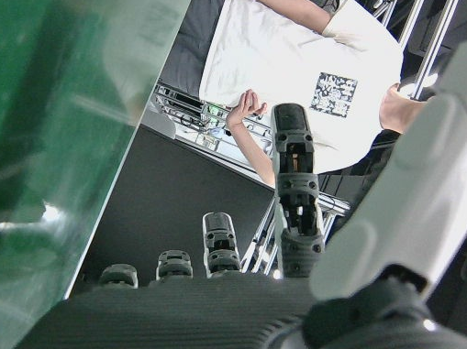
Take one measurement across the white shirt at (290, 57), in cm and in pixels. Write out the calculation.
Physical size ~ 56.3 cm
Edges: (221, 12), (378, 114)
Size in pixels = sqrt((378 - 221)**2 + (114 - 12)**2) = 187 px
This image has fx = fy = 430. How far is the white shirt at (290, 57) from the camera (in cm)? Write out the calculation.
Depth = focal length * physical size / size in pixels = 430 * 56.3 / 187 = 129.5 cm
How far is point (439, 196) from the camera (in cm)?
7.0
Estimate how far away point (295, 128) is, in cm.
18.1
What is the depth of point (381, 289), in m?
0.068
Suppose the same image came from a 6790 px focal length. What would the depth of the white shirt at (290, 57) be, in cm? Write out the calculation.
Depth = focal length * physical size / size in pixels = 6790 * 56.3 / 187 = 2044.3 cm
